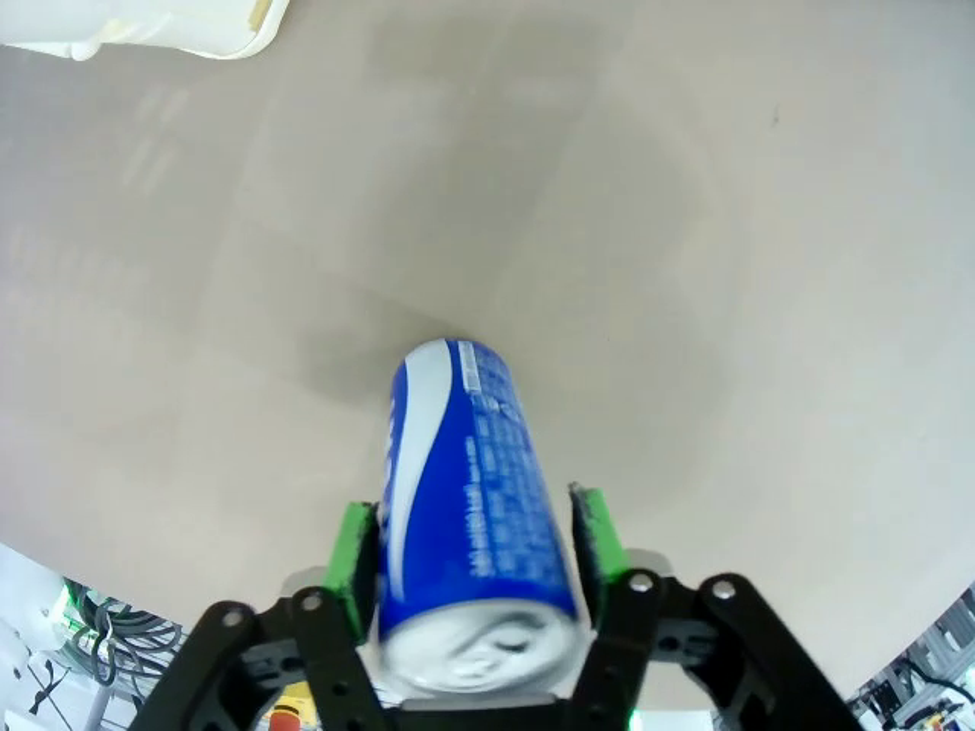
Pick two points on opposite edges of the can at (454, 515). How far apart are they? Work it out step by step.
True span ~ 4.4 cm
Opposite edges: (379, 518), (551, 513)
Span in the image = sqrt((551 - 379)**2 + (518 - 513)**2) = 172 px
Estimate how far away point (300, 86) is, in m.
0.170
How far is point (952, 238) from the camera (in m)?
0.218
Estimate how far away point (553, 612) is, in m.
0.107
